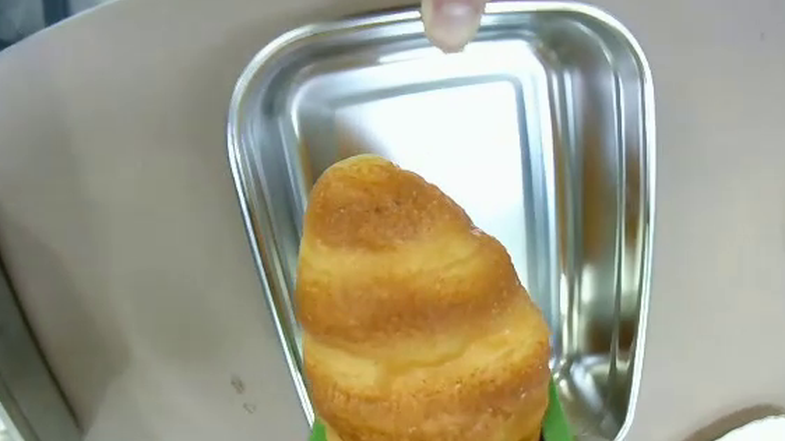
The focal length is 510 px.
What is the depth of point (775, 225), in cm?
23.3
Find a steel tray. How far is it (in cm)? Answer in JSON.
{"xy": [591, 200], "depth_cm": 18.9}
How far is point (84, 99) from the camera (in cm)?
16.2
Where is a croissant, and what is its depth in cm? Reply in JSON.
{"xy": [419, 367], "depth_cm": 9.8}
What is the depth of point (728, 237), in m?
0.231
